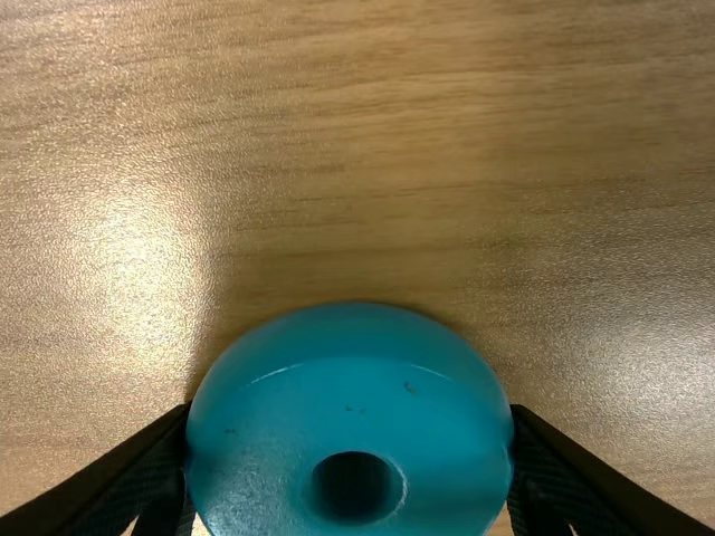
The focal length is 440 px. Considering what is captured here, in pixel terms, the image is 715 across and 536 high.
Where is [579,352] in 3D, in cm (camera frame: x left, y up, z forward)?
(-5.0, -1.8, 9.3)

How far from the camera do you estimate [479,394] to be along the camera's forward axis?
7.7 centimetres

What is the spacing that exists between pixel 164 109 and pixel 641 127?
8.5 centimetres

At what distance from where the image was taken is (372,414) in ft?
0.24

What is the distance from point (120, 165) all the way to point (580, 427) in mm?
112

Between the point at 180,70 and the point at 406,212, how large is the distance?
0.151 feet

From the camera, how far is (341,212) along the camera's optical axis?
0.08 meters

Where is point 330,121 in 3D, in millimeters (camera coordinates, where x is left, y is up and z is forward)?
(4, 26, 76)

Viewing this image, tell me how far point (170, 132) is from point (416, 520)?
3.33 inches

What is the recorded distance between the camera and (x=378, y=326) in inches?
3.05

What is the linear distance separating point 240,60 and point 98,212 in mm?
38

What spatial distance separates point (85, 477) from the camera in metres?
0.06

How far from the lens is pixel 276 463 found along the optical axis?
7.7 centimetres

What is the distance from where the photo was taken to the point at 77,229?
8.1cm

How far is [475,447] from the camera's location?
77 millimetres

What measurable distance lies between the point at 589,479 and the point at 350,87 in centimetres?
7.1

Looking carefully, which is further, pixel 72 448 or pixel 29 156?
pixel 72 448

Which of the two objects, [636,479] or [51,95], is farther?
[636,479]

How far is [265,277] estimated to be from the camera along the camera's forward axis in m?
0.09

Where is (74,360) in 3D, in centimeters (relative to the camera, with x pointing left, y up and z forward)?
(5.8, -1.9, 9.0)

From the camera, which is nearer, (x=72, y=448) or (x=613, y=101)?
(x=613, y=101)
